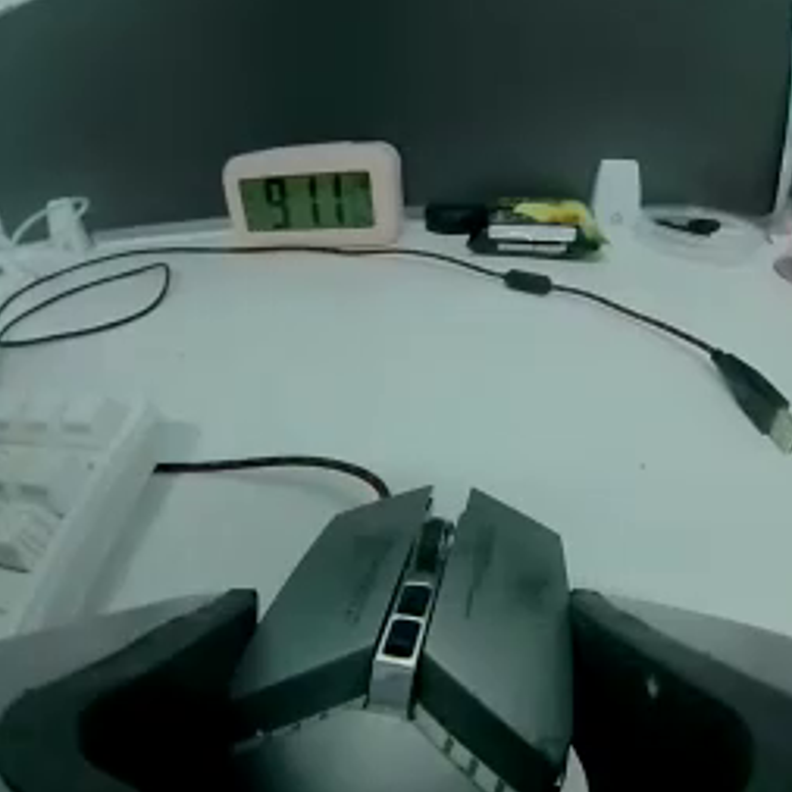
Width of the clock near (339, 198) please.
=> approx. 7.4 cm
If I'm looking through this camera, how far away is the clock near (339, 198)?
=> approx. 34.4 cm
